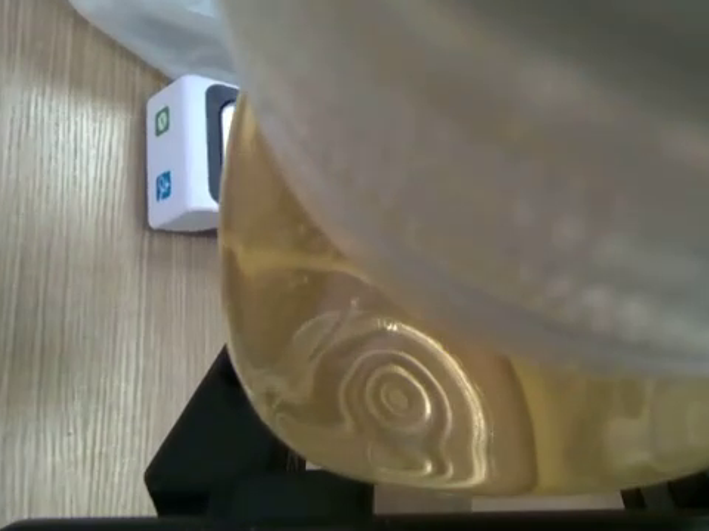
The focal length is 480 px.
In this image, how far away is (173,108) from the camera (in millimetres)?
347

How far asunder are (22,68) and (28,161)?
0.061 meters

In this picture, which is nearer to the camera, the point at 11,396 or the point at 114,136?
the point at 11,396

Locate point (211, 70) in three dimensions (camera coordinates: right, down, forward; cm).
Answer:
(-10.6, -14.8, 37.0)

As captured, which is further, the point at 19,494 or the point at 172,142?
the point at 172,142

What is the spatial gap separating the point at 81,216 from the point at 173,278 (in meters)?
0.072

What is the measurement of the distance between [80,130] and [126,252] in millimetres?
87

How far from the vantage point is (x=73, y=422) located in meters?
0.306

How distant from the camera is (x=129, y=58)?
1.220 ft

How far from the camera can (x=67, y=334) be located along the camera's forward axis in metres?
0.312

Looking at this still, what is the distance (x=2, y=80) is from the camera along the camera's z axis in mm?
312

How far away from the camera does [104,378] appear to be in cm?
32.2

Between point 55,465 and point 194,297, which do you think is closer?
point 55,465

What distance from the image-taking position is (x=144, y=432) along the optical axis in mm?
333

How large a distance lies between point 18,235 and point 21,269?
0.81 inches

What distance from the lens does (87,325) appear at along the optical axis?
32.1cm

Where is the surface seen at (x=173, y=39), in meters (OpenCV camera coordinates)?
(-0.125, -0.158, 0.345)

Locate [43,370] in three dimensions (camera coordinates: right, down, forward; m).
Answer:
(-0.183, 0.063, 0.300)

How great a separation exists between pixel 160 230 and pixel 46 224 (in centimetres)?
7.0

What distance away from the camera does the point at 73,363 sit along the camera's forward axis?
0.311 meters

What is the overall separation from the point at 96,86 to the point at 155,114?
4.1 cm
